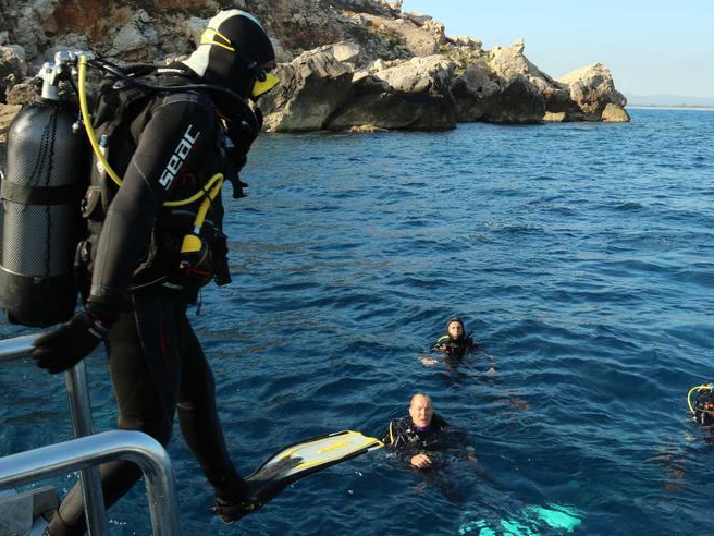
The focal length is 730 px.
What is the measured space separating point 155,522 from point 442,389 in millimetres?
7455

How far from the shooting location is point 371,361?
9.97 meters

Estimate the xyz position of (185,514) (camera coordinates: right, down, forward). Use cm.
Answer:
(-141, 203, 599)

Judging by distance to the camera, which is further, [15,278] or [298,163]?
[298,163]

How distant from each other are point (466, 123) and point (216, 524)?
5502cm

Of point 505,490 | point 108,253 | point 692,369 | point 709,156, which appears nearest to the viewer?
point 108,253

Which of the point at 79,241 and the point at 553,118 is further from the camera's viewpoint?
the point at 553,118

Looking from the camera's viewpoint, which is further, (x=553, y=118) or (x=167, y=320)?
(x=553, y=118)

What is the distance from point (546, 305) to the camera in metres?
12.6

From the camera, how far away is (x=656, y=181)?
29.2 metres

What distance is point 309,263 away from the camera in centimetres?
1492

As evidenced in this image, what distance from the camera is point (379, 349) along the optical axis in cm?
1043

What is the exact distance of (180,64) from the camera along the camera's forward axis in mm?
3270

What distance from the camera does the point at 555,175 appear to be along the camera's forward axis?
29833 millimetres

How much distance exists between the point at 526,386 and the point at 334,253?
7.27m

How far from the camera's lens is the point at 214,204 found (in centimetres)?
323

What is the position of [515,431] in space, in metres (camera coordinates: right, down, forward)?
(1.74, 1.80, 7.97)

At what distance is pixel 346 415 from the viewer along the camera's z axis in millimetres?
8336

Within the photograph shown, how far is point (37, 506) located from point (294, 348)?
22.6 ft

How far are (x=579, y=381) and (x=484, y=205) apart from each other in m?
13.3

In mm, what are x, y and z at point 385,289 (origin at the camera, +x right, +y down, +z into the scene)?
(529, 389, 13301)

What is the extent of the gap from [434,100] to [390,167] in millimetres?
21131

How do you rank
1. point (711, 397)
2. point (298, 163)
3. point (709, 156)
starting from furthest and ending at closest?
point (709, 156)
point (298, 163)
point (711, 397)
